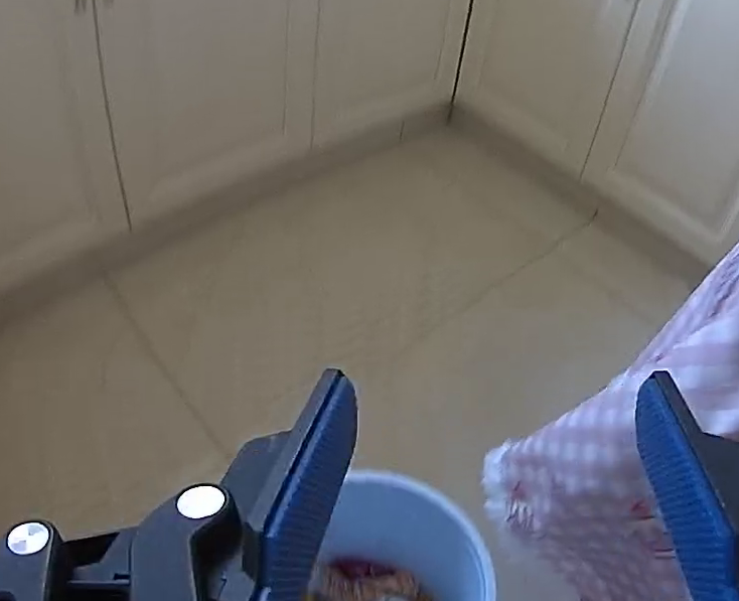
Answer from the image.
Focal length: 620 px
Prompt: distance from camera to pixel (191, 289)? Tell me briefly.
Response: 112.8 cm, roughly.

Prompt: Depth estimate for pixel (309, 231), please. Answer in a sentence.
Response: The camera is 125.2 cm from pixel (309, 231).

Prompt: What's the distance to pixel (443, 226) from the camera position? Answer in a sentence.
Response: The depth is 128.8 cm.

